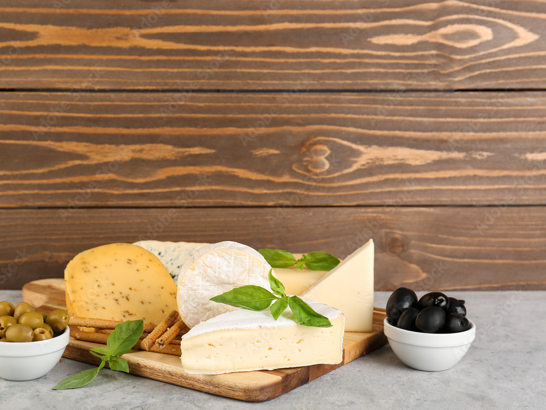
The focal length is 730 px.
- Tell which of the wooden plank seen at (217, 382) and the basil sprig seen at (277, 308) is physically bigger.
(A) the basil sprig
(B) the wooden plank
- (B) the wooden plank
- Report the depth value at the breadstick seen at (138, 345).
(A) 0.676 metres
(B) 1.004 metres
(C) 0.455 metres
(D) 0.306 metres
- (A) 0.676 metres
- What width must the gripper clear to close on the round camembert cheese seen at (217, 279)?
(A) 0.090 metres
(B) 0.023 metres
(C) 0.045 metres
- (A) 0.090 metres
